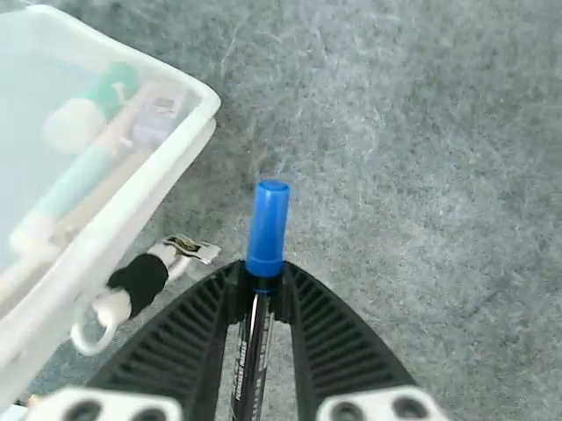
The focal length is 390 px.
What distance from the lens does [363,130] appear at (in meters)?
0.255

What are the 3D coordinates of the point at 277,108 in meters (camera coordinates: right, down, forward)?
(-0.008, -0.066, 0.255)

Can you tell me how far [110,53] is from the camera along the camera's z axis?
0.831 feet

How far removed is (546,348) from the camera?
0.266 m

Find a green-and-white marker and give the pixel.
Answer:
[83,171]

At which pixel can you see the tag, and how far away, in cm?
(189,248), 26.2 cm

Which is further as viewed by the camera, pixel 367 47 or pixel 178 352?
pixel 367 47

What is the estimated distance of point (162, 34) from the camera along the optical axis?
0.253 meters

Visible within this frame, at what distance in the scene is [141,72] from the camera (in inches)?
9.97

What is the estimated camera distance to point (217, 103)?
0.827 ft

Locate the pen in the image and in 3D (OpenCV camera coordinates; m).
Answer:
(265, 224), at (-0.008, 0.004, 0.124)

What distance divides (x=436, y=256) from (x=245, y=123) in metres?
0.154

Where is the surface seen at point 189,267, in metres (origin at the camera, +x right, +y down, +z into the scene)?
(-0.068, 0.039, 0.268)

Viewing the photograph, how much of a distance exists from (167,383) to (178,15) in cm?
23.7

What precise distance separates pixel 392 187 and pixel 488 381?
0.148 metres

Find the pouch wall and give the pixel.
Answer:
(189, 132)

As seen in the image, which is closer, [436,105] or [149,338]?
[149,338]

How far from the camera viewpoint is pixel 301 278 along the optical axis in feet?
0.404

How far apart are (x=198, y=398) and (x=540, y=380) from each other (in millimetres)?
277

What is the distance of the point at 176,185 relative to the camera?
0.861ft
